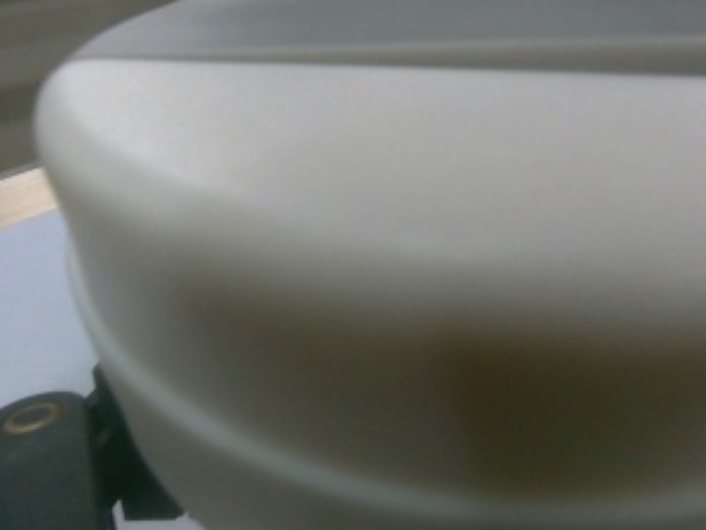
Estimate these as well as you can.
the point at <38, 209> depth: 0.29 meters
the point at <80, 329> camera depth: 0.18 meters
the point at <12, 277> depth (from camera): 0.21 meters
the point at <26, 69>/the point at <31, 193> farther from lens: The point at <26, 69>
